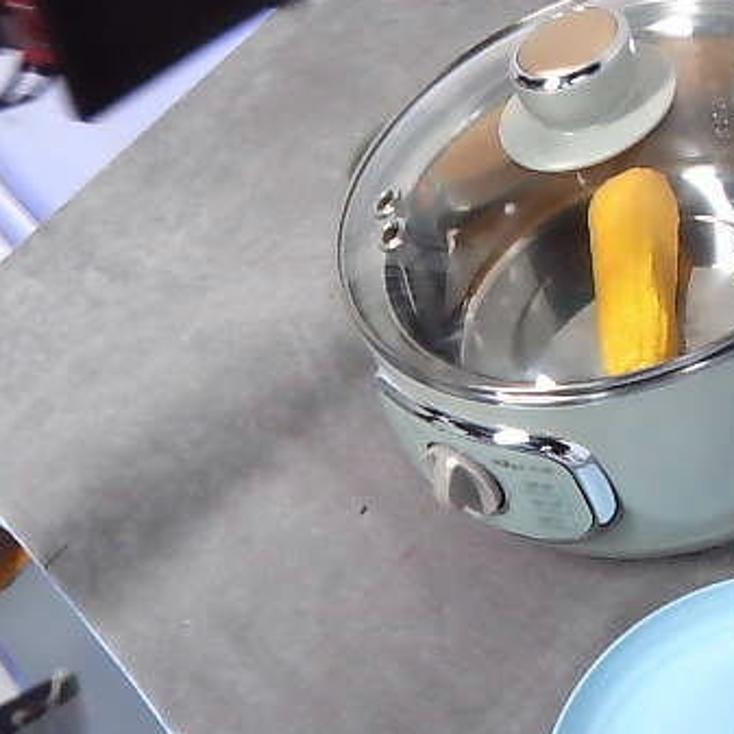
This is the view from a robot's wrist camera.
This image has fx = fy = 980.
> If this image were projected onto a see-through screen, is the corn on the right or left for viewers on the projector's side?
Right
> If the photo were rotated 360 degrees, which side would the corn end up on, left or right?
Right
